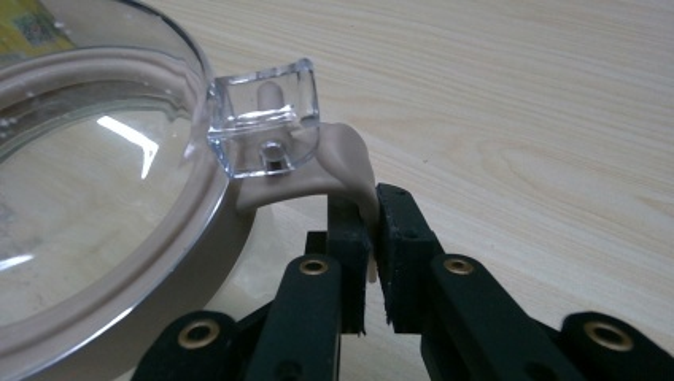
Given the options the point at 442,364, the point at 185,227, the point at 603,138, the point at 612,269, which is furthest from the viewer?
the point at 603,138

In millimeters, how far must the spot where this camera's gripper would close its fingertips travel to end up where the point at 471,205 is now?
87

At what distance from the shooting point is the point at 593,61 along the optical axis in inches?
9.68

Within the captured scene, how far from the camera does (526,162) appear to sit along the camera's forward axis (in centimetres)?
19.1

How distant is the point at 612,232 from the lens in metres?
0.17

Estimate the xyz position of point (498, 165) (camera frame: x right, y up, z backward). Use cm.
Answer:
(8.9, 1.3, -19.0)

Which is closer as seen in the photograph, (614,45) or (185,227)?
(185,227)

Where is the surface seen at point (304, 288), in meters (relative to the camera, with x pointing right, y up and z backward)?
(-0.006, -0.018, -0.065)

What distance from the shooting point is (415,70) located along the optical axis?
23.9cm

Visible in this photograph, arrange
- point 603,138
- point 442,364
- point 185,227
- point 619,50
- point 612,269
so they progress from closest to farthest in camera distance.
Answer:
point 442,364
point 185,227
point 612,269
point 603,138
point 619,50

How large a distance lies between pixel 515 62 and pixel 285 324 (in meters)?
0.26

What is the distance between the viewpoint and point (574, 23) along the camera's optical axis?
10.83 inches

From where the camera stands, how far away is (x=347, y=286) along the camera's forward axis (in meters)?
0.08

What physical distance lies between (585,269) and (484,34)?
19.2 cm

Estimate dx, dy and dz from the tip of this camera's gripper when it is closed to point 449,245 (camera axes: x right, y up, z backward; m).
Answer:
(0.044, -0.019, -0.050)

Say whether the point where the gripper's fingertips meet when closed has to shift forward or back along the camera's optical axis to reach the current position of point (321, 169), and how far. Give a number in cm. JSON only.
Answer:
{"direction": "back", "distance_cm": 2.3}

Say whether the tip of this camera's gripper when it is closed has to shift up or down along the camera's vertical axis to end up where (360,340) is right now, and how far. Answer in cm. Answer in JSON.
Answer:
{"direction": "down", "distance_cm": 5.4}

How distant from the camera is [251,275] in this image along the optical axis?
0.503 feet

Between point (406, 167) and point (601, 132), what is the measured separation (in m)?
0.12

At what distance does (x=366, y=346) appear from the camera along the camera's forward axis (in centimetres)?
13.7

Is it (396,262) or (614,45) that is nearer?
(396,262)

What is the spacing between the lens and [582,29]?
0.27 m

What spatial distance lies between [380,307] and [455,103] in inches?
5.50

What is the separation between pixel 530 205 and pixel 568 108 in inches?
3.41

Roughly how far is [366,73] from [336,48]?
3.6 centimetres

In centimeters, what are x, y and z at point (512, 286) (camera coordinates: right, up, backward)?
(7.7, -4.2, -15.1)
